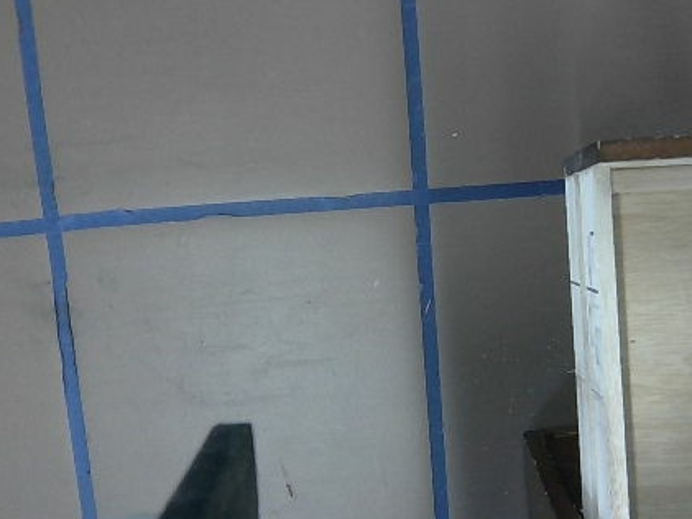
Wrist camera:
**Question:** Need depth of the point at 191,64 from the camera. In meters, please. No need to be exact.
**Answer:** 0.50

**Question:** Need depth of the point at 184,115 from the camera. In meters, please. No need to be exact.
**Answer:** 0.50

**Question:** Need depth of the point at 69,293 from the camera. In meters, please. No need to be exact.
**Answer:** 0.52

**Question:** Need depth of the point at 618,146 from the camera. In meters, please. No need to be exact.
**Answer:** 0.31

